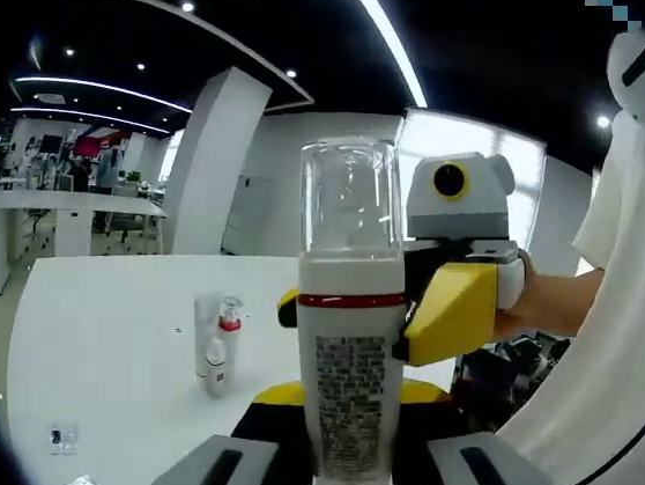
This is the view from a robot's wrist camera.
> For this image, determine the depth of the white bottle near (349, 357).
0.06 m
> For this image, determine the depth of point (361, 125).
2.84 m
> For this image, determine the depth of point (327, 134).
3.06 m
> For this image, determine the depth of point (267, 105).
3.47 m
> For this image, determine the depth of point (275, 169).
3.40 m
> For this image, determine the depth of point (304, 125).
3.26 m
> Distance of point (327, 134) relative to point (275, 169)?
0.89 m
